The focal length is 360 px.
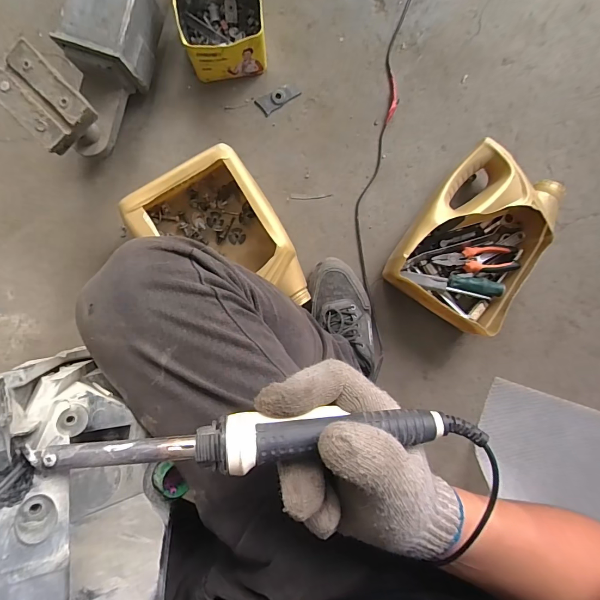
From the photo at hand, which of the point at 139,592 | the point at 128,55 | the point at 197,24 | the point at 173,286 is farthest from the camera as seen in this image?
the point at 197,24

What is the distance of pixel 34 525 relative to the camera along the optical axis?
0.18m

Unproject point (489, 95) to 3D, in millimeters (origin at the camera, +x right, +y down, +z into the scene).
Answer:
(357, -386, 688)

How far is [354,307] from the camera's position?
2.057 feet

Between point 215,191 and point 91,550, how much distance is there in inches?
22.16

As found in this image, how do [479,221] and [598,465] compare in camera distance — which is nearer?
[479,221]

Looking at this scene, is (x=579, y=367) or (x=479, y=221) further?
(x=579, y=367)

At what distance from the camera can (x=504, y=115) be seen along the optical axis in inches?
27.62

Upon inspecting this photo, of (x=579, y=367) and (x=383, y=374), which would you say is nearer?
(x=383, y=374)

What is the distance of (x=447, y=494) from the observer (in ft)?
0.78

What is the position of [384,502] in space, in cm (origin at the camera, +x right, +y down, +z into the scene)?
(4.3, 10.4, 18.7)

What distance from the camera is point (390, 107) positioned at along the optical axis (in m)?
0.67

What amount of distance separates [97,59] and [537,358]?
92.3cm

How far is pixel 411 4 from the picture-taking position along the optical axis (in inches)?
26.55

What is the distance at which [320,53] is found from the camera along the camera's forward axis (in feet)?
2.19

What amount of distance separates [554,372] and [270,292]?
2.201ft

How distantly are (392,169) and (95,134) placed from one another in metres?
0.51

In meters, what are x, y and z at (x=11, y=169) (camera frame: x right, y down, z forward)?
(-0.513, -0.233, 0.649)

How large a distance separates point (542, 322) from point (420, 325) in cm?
23.4

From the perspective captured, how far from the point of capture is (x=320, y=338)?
0.45 meters

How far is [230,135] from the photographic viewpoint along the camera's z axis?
2.170ft

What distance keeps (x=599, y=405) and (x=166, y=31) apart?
1.11 m

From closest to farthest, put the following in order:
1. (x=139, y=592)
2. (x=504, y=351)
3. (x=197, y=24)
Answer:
(x=139, y=592)
(x=197, y=24)
(x=504, y=351)
